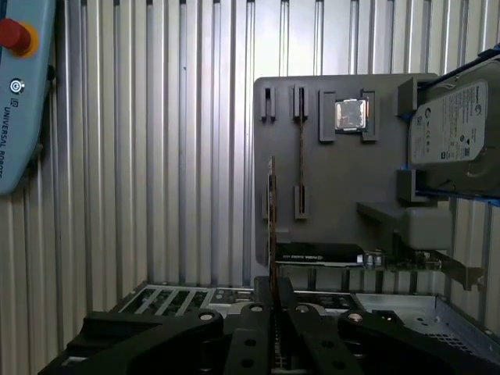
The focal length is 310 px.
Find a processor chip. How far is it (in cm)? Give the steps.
Pixel: (351, 111)
Endpoints: (351, 99), (351, 130)
Apparent span = 130 - 99 = 31 px
Actual span: about 3.4 cm
Depth = focal length * actual span / apparent span = 310 * 3.4 / 31 = 34.0 cm
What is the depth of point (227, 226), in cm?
36.7
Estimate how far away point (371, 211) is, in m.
0.304
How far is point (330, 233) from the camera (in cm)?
35.5
